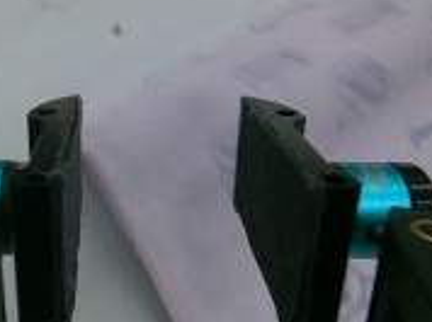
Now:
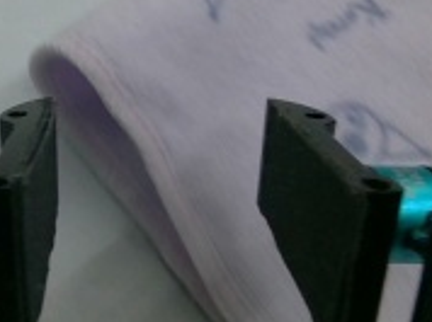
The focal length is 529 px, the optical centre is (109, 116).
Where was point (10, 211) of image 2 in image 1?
on the gripper
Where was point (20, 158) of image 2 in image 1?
on the gripper
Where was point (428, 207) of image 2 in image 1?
on the gripper
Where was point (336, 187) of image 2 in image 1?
on the gripper
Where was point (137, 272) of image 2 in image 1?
out of view
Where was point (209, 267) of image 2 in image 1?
out of view
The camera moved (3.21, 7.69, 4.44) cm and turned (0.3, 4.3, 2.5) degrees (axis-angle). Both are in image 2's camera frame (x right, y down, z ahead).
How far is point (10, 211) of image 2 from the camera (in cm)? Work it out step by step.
In image 1: it moves with the camera, so can't triangulate
Depth by eye: about 7.1 cm
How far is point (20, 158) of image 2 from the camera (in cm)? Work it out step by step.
In image 1: it moves with the camera, so can't triangulate
Depth by eye: about 7.8 cm
